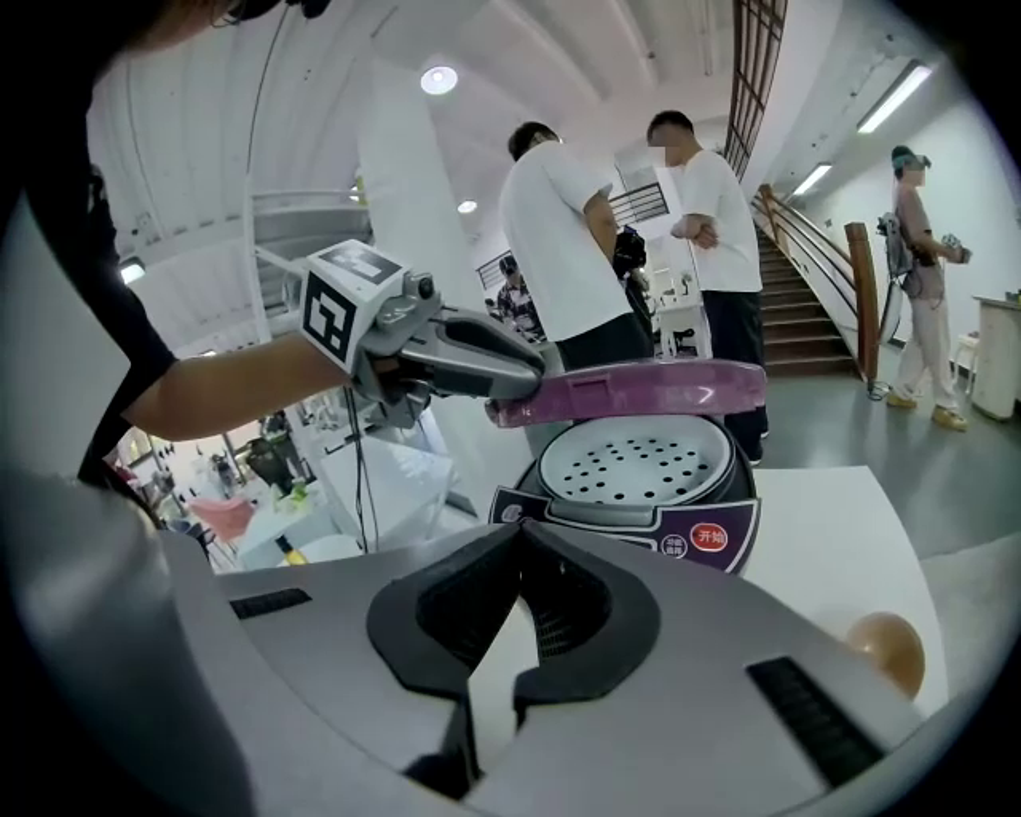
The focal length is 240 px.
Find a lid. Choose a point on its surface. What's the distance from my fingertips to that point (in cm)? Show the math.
Where the fingertips would meet: at (508, 519), depth ≈ 10.7 cm
Lid: at (650, 386), depth ≈ 14.7 cm
Ahead = object depth − fingertip depth = 14.7 − 10.7 = 4.0 cm
Right of the fingertips ≈ 9.0 cm
Down from the fingertips ≈ -6.6 cm
Straight-line distance = √(ahead² + right² + down²) = √(4.0² + 9.0² + (-6.6)²) = 11.9 cm
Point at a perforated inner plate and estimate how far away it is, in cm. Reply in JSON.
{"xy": [614, 460], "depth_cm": 33.4}
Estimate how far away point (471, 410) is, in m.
0.79
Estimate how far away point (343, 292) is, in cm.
12.3
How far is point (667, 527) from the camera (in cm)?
13.3
